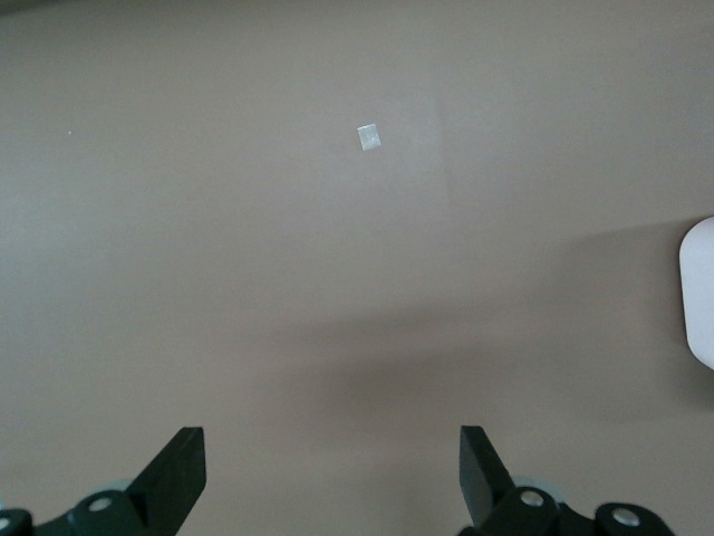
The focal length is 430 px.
Euclidean the surface at (585,91)–the surface at (531,315) (cm): 30
est. distance the surface at (353,497) to the surface at (523,398) (cm): 30
the surface at (492,466) distance from lens (cm): 12
the surface at (531,315) depth estimate (cm): 59
farther-by the surface at (353,497) vs the surface at (585,91) (cm): 11
measured depth of the surface at (48,374) (cm): 65
